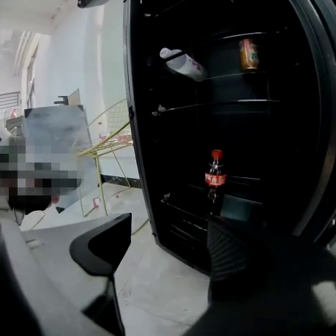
Checking: how far is the open black fridge at pixel (x=154, y=123) from the soda bottle at pixel (x=215, y=170) (mm)? Leave out the unit.

204

Report the depth value at the open black fridge at pixel (x=154, y=123). Answer in mm. Leave out the unit.

282

depth from camera for the white bottle at pixel (x=183, y=64)
Answer in mm. Leave out the unit.

255

Which one is closer up, pixel (x=225, y=105) or the soda bottle at pixel (x=215, y=170)?

soda bottle at pixel (x=215, y=170)

Give me the range from the camera to pixel (x=74, y=117). Answer in mm. Leave out the unit.

746

